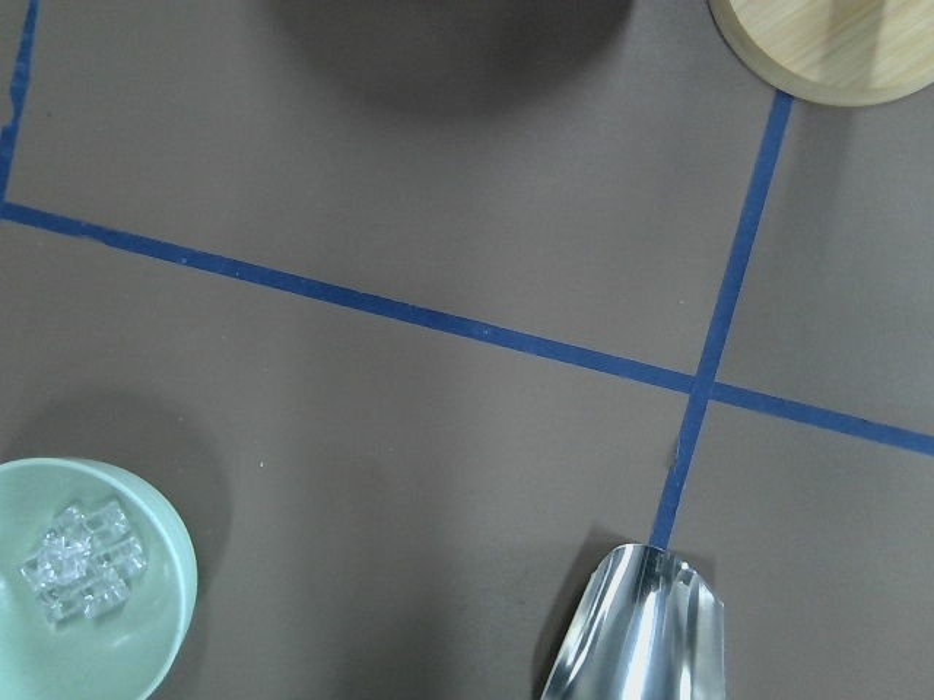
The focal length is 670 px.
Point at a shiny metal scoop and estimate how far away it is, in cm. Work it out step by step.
Position in the image: (644, 640)
Edge pixels: (571, 621), (721, 621)
Apparent span = 721 - 571 = 150 px
Actual span ≈ 7.8 cm
Depth = focal length · actual span / apparent span = 670 · 7.8 / 150 = 34.8 cm
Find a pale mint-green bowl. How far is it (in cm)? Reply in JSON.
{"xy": [114, 656], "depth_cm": 36.3}
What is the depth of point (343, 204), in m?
0.363
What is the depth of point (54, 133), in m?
0.370
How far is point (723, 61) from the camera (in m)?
0.350
